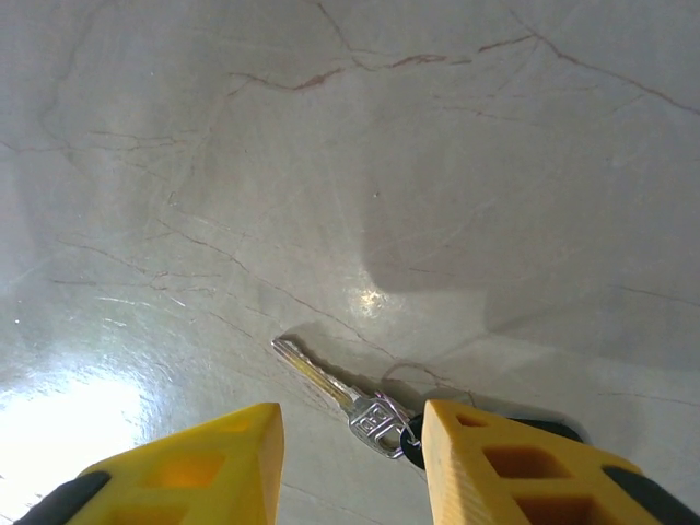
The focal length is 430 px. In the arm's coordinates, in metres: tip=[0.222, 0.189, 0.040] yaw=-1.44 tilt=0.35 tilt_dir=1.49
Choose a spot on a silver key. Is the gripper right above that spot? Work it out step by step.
Silver key: pixel (377, 420)
Spot straight below the gripper: (389, 347)
Offset right in the image ≈ -0.004 m
Offset up in the image ≈ -0.028 m
Image right, in the arm's axes = (cos(yaw), sin(yaw)) = (cos(-1.44), sin(-1.44)) = (0.130, -0.991)
Image up, in the arm's axes = (-sin(yaw), cos(yaw)) = (0.991, 0.130)
Move = offset right · image right + offset up · image up = -0.004 · (0.130, -0.991) + (-0.028) · (0.991, 0.130) = (-0.028, 0.000) m
Goal = tip + move = (0.222, 0.189) + (-0.028, 0.000) = (0.194, 0.189) m
Length of the move = √((-0.028)² + 0.000²) = 0.028 m
Lined up (within 0.02 m)? 0.028 ≥ 0.02, so no
